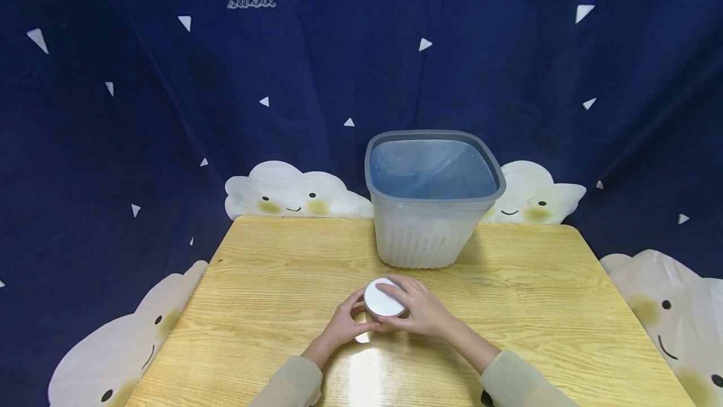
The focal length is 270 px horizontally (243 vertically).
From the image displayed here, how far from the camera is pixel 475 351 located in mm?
409

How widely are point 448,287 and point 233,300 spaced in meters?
0.505

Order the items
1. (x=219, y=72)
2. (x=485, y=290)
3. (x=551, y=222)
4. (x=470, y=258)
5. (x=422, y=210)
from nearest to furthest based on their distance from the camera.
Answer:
(x=422, y=210), (x=219, y=72), (x=485, y=290), (x=470, y=258), (x=551, y=222)

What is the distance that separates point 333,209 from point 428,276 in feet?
1.099

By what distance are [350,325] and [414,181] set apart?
1.301ft

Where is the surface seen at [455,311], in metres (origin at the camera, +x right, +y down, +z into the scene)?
(0.212, 0.265, 0.593)

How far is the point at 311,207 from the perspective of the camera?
79.3cm

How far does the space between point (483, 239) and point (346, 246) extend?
14.63 inches

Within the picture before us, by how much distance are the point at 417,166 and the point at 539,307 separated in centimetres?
44.0

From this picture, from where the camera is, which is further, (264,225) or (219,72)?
(264,225)

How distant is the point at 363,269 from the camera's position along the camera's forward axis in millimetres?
678

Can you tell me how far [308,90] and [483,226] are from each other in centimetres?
59.6

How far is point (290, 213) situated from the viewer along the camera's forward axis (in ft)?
2.673

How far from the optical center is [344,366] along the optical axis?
20.55 inches

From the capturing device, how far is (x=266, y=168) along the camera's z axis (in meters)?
0.684

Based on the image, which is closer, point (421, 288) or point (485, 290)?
point (421, 288)

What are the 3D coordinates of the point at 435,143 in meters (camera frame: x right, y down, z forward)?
(0.177, -0.151, 0.619)

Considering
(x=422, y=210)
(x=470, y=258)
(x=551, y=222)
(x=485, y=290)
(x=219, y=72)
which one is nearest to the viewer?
(x=422, y=210)

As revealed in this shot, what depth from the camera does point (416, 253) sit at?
59.0cm

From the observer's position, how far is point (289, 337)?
1.862ft

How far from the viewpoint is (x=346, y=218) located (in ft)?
2.690

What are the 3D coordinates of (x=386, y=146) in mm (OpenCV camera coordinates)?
(65, -143, 618)

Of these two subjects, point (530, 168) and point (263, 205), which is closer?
point (530, 168)
